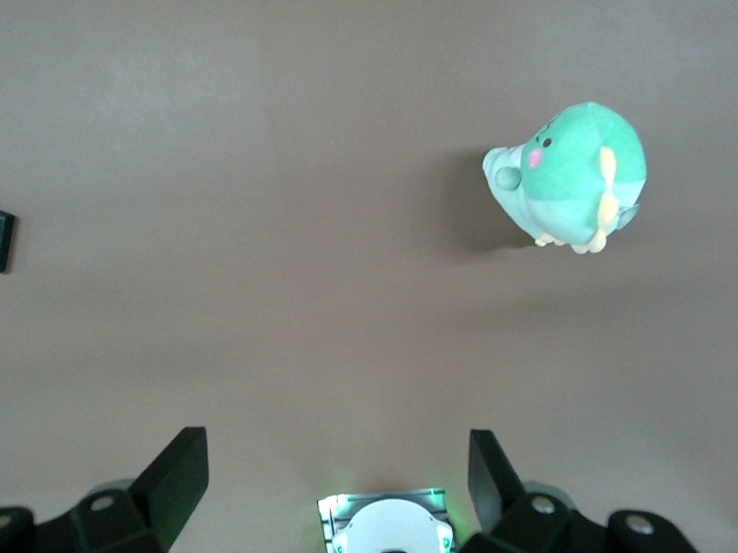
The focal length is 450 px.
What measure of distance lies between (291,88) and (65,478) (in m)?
0.654

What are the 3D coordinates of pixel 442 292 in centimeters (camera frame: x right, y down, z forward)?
(9.2, 1.8, 58.9)

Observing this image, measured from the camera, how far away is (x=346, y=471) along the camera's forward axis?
26.07 inches

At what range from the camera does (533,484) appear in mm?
683

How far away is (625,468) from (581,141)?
53.2cm

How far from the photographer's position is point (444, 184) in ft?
1.809

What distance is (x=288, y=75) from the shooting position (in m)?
0.515

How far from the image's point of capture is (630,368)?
620 millimetres

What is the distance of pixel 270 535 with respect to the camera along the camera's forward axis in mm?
692

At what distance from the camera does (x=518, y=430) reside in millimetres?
646

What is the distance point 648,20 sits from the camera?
500 mm

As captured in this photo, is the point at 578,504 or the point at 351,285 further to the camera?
the point at 578,504

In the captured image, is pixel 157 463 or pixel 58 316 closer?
pixel 157 463

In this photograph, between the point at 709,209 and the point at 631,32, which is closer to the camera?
the point at 631,32

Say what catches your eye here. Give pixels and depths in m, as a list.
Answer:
- green plush dinosaur (571, 173): 0.393 m

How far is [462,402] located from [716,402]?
366 mm

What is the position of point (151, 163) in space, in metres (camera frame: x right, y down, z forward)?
(-0.269, -0.141, 0.542)

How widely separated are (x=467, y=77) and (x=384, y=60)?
0.323 feet
